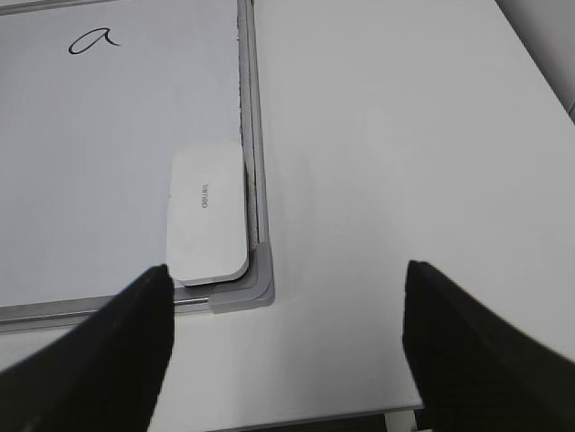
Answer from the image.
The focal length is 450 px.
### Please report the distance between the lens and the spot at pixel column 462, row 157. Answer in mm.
412mm

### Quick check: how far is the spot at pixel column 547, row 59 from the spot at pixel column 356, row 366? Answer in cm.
39.6cm

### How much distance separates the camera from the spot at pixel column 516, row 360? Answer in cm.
7.5cm

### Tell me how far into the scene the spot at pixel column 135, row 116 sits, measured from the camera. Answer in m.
0.470m

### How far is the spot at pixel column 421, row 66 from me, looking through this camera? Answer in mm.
481mm

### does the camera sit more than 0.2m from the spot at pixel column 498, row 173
yes

